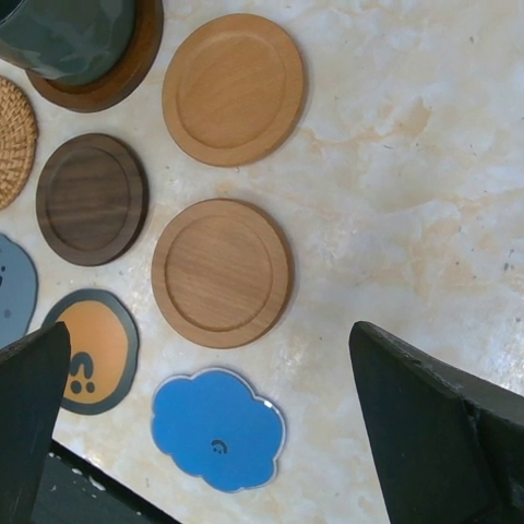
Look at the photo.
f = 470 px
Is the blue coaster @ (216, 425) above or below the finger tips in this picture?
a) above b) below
b) below
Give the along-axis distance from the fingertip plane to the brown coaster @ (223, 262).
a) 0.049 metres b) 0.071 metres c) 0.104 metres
c) 0.104 metres
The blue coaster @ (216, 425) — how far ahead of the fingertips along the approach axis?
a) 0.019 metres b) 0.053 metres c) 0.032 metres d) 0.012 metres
c) 0.032 metres
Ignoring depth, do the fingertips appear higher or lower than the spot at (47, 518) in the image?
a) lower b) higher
b) higher
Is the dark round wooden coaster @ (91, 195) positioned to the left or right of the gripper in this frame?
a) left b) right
a) left
